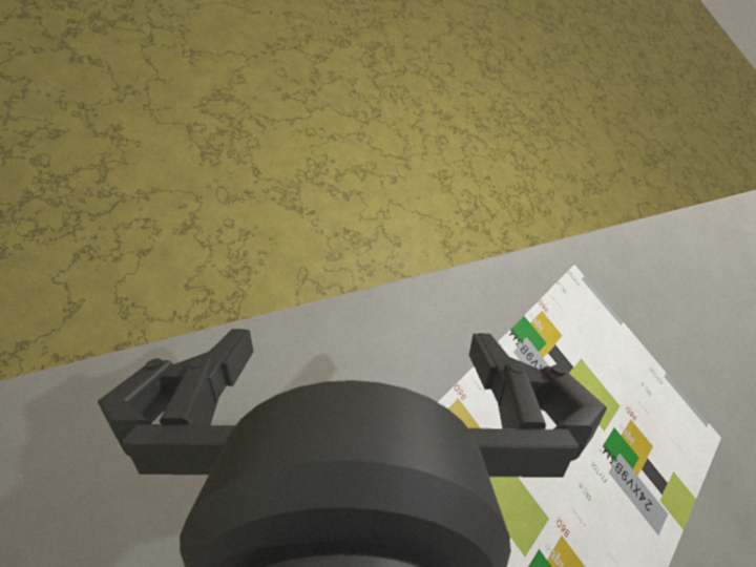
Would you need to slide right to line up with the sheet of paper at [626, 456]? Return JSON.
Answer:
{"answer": true}
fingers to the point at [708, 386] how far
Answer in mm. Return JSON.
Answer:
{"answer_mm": 387}
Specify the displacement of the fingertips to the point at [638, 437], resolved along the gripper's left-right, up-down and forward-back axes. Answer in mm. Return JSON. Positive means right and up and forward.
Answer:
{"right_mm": 236, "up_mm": -151, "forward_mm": 66}
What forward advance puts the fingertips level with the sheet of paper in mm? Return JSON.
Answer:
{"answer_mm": 53}
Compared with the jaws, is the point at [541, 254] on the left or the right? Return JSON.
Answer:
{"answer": "right"}
